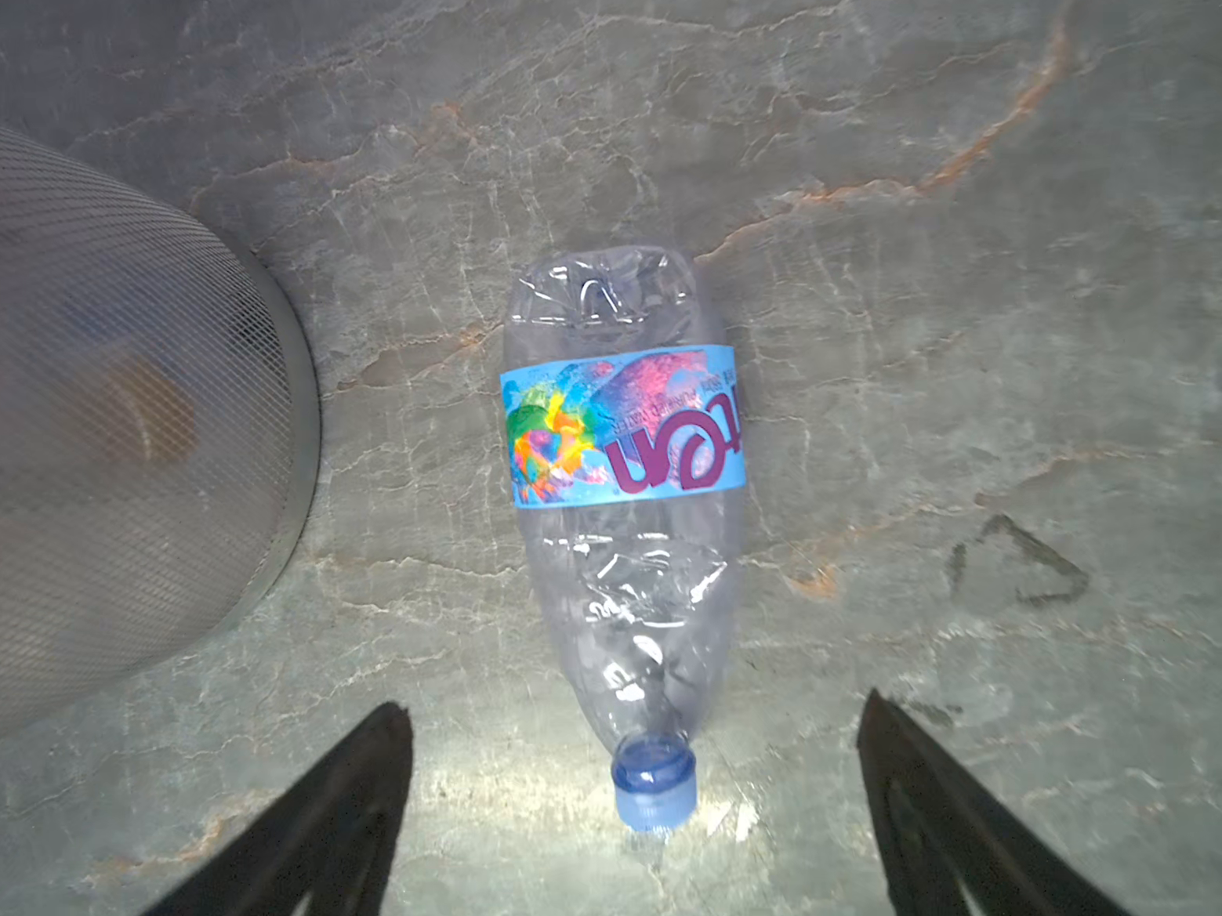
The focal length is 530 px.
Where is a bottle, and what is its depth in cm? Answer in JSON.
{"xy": [618, 381], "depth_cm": 18.2}
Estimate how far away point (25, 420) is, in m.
0.140
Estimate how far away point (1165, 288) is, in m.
0.198
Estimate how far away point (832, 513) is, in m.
0.217
